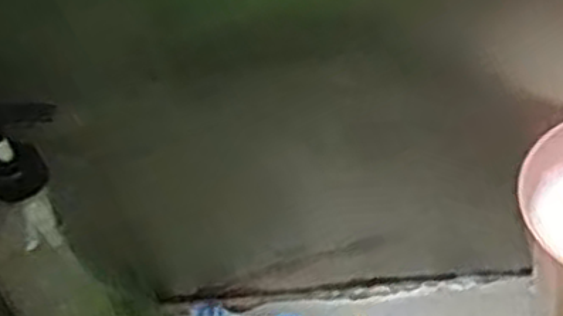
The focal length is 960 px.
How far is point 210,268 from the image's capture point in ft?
2.736

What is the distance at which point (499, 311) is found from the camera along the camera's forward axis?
2.594 feet

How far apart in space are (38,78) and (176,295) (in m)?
0.268

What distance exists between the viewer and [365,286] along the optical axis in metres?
0.827

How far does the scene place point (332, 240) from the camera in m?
0.829

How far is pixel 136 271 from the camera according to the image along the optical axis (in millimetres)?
811

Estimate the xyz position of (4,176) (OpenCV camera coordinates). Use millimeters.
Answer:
(-176, 12, 634)

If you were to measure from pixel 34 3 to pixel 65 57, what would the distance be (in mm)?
51

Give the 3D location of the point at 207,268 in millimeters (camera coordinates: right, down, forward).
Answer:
(-63, 95, 833)

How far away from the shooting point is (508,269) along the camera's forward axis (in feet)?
2.623

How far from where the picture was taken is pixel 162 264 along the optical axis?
2.673 ft

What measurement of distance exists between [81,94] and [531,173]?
0.313 meters

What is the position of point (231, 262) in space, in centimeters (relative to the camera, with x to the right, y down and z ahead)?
(-4.2, 9.1, 83.7)

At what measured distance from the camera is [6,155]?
62.8cm

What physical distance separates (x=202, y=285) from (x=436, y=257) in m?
0.204

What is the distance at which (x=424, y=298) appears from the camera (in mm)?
809
